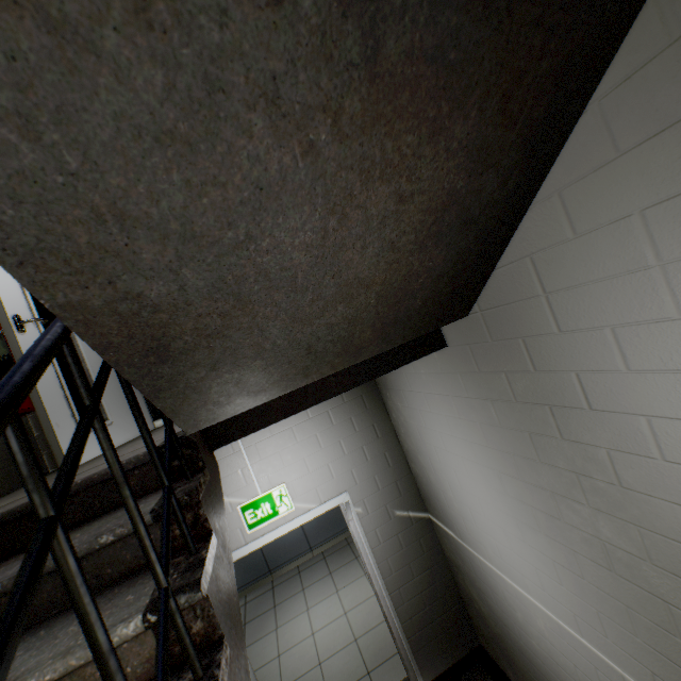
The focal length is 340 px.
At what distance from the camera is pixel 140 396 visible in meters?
3.06

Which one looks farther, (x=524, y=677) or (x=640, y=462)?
(x=524, y=677)

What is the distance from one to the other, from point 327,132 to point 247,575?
738 cm

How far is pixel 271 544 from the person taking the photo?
632 centimetres

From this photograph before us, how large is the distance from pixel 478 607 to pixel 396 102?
427 cm

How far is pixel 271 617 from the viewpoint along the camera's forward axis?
5.31m

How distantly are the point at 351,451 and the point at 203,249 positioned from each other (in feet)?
10.2

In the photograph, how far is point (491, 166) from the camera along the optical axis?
1.01m

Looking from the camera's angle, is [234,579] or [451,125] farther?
[234,579]

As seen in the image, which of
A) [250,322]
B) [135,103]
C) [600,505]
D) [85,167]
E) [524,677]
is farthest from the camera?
[524,677]

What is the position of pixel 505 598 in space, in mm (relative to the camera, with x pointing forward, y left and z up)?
(2711, -1317, -2054)

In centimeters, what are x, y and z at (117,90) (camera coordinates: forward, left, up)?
(51, 34, 38)

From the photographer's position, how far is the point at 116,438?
8.44 ft

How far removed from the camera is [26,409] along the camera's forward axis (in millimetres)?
2455

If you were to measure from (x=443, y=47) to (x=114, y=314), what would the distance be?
3.03ft

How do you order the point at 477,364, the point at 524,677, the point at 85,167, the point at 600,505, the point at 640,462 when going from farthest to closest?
the point at 524,677 > the point at 477,364 > the point at 600,505 > the point at 640,462 > the point at 85,167

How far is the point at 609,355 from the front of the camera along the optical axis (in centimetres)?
121

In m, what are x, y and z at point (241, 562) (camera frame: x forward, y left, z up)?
(6.16, 1.80, -4.01)

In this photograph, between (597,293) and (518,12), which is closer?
(518,12)

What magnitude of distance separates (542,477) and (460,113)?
5.79 feet

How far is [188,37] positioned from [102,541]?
1.43 metres

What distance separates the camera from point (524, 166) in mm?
1085

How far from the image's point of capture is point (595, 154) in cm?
103
